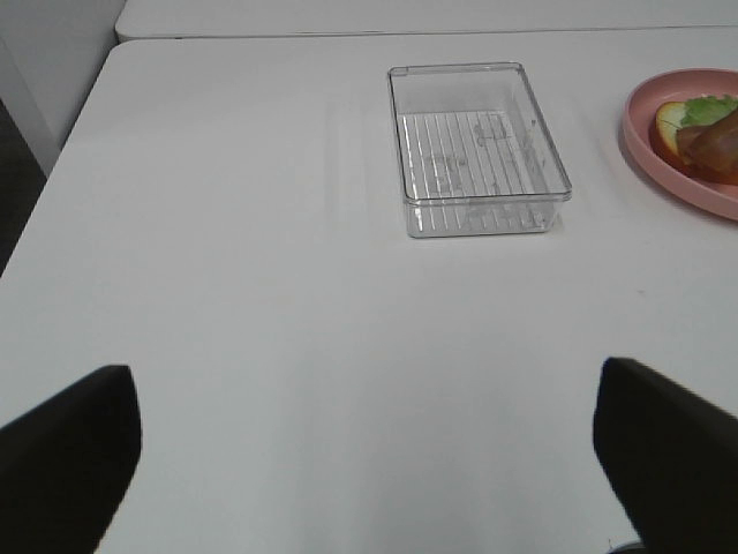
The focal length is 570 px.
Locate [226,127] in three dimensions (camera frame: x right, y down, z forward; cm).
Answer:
(-14.2, -12.6, 58.1)

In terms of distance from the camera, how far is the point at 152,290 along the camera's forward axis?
0.446 meters

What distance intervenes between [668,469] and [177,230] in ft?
1.472

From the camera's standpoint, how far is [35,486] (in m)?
0.085

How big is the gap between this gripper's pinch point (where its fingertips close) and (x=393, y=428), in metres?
0.263

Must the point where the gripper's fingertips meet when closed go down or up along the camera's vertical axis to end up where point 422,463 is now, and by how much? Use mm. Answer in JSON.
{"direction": "down", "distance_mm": 100}

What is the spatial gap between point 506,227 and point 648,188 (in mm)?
148

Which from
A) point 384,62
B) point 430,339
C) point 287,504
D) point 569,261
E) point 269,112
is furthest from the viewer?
point 384,62

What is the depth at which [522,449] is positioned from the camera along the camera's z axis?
36.1cm

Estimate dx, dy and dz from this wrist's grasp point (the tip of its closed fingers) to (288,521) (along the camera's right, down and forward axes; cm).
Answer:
(-4.5, 12.5, 21.3)

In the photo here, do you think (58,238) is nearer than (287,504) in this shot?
No

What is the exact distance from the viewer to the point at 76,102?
61.1 cm

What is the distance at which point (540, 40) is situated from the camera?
68.8 centimetres

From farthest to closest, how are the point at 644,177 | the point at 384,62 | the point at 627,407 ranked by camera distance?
the point at 384,62
the point at 644,177
the point at 627,407

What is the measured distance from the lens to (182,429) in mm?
371

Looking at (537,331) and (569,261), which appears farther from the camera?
(569,261)

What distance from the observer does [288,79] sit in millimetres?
639

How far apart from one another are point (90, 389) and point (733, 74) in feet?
2.212

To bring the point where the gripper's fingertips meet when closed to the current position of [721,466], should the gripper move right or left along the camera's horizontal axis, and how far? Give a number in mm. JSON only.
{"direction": "right", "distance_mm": 52}

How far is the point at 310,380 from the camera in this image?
1.289 ft

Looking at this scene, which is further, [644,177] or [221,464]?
[644,177]

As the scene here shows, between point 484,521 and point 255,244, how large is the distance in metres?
0.271

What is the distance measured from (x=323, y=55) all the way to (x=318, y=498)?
1.638 ft

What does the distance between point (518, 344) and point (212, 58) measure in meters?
0.483

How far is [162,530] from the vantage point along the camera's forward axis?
33.1 centimetres

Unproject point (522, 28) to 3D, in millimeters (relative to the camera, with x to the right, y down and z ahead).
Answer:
(193, -275, 707)

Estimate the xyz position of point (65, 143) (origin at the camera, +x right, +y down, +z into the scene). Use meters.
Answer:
(-0.307, -0.110, 0.585)
